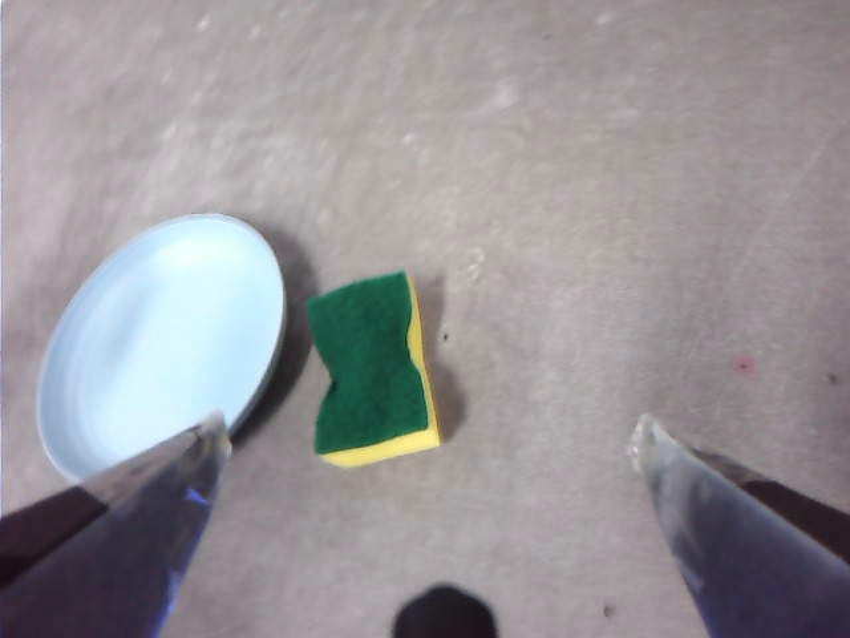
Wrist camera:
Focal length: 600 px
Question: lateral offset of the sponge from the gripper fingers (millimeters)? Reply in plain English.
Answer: About 34 mm to the left.

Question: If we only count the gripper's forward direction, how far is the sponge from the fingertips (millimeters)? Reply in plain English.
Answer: Approx. 182 mm.

